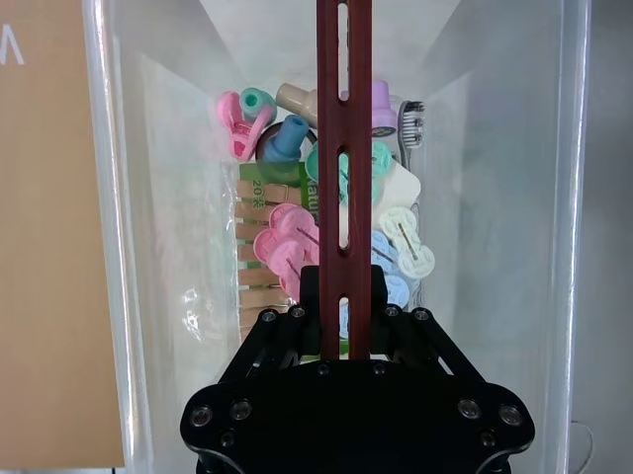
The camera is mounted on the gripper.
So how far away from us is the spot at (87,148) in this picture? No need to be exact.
Roughly 40 centimetres.
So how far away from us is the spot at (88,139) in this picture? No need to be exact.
Roughly 40 centimetres.
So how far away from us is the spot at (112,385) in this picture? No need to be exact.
Roughly 46 centimetres.
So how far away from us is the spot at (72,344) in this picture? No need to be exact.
Roughly 45 centimetres.
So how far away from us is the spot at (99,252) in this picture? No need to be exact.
Roughly 42 centimetres.
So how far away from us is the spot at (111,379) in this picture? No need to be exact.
Roughly 46 centimetres.
